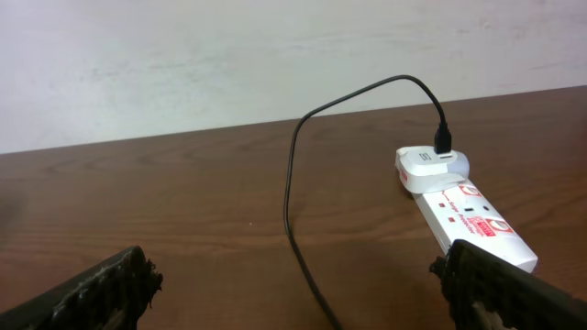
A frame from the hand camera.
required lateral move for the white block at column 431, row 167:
right
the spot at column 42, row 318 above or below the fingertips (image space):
below
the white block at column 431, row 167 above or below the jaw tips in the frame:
above
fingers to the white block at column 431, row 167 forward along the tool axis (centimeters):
22.2
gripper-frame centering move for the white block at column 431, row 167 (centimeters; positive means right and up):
(15.2, -6.7)
